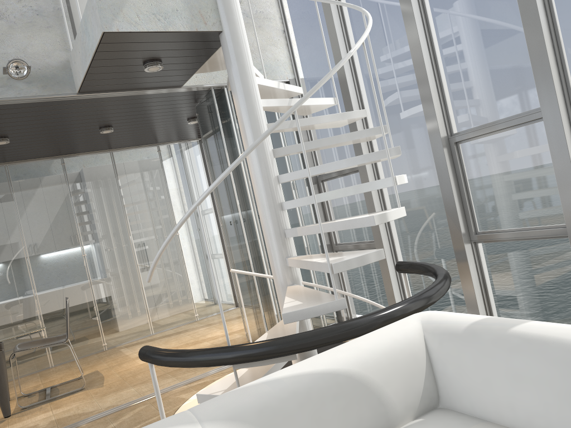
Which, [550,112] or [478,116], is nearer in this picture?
[550,112]

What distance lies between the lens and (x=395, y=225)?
4.53m

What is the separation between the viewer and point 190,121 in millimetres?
6211

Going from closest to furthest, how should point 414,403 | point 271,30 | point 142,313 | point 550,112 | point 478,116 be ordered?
1. point 414,403
2. point 550,112
3. point 478,116
4. point 271,30
5. point 142,313

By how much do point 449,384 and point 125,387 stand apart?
143 inches

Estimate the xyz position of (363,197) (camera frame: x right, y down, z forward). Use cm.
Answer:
(76, -16, 482)

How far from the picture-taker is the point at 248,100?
3.55 m

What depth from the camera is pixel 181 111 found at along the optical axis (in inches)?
222

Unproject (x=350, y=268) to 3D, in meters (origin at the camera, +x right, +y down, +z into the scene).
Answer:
(0.36, 0.30, 2.74)

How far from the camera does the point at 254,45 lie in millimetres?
5140

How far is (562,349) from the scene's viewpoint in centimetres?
170

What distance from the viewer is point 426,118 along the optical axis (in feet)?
12.6

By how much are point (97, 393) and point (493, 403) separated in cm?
403

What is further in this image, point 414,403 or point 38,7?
point 38,7

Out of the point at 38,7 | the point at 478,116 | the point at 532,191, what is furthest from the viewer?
the point at 38,7

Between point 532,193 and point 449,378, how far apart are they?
1.78 m

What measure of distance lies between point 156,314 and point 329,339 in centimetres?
508

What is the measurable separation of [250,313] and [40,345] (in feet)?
7.30

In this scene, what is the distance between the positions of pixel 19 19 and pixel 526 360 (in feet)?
14.3

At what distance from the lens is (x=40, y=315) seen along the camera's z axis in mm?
6385

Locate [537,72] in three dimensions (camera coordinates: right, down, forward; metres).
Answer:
(1.54, -0.86, 3.02)

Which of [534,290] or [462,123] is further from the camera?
[462,123]

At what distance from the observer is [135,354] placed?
6.07 m
